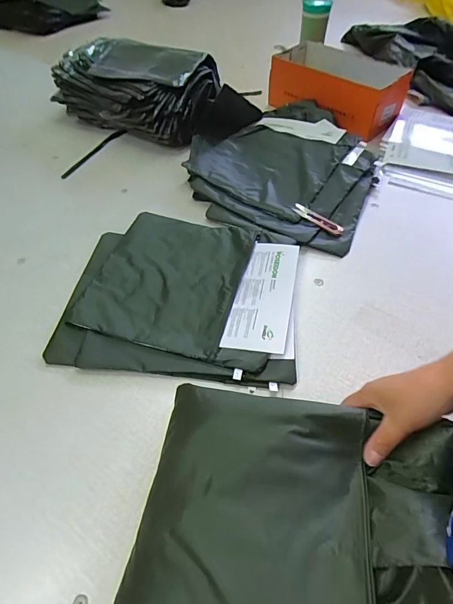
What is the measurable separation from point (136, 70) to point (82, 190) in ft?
0.99

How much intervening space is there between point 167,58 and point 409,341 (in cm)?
75.0

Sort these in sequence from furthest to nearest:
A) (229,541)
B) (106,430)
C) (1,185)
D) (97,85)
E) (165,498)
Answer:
(97,85)
(1,185)
(106,430)
(165,498)
(229,541)

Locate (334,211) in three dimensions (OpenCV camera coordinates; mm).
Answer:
(202, -169, 696)

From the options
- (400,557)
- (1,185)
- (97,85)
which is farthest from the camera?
(97,85)

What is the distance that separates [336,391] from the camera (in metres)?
0.48

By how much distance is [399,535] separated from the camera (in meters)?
0.31

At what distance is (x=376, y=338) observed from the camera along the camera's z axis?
536 millimetres

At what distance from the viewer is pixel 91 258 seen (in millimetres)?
626

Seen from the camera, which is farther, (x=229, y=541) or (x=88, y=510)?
(x=88, y=510)

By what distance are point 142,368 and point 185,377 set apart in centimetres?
6.0

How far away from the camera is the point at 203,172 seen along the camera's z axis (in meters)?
0.74

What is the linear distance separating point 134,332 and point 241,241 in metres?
0.24

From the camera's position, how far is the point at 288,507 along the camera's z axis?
340 mm

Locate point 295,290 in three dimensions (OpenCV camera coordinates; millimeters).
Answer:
(109, -19, 586)

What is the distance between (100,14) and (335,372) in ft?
5.14

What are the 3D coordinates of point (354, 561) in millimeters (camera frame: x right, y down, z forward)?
(103, 210, 301)

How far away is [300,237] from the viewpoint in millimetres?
655

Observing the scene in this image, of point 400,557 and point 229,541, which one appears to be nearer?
point 400,557

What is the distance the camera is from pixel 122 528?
39.1 centimetres

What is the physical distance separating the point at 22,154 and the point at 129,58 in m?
0.33

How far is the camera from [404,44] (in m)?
1.22

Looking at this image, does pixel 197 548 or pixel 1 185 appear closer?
pixel 197 548
